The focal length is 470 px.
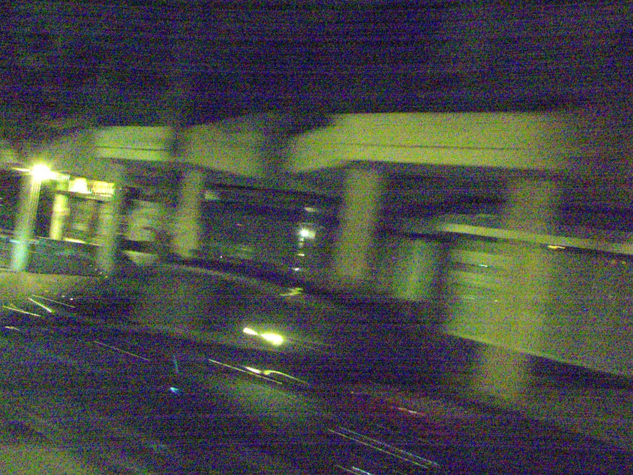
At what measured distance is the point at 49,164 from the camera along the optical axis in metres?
11.9

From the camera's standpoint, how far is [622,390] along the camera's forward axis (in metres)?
6.35

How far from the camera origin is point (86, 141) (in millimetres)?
12215

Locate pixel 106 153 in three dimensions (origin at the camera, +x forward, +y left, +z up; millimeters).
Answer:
(9708, 4273, 1647)

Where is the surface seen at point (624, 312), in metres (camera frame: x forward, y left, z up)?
(6.59, -4.42, -1.04)

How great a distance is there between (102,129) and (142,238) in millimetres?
3962

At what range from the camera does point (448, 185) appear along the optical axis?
338 inches

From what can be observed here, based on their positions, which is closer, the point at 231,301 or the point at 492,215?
the point at 231,301

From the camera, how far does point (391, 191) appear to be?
10275 mm

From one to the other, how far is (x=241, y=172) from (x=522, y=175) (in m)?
5.08

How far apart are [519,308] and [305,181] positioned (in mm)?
5057

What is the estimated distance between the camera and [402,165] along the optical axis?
20.7 ft

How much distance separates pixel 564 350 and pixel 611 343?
24.8 inches

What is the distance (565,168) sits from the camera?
5.32 m

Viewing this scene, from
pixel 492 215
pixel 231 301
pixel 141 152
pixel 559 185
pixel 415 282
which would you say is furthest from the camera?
pixel 415 282

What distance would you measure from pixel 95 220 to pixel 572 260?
12.0 meters

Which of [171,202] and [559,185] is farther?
[171,202]

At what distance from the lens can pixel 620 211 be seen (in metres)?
6.64

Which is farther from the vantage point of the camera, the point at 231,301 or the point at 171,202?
the point at 171,202

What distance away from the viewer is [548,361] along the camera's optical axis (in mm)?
6939

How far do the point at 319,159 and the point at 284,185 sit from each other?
158 cm

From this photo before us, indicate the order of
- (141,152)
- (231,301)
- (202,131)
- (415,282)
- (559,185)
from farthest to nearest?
(415,282)
(141,152)
(202,131)
(559,185)
(231,301)

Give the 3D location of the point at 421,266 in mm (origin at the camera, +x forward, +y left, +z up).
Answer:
(9810, -2204, -593)
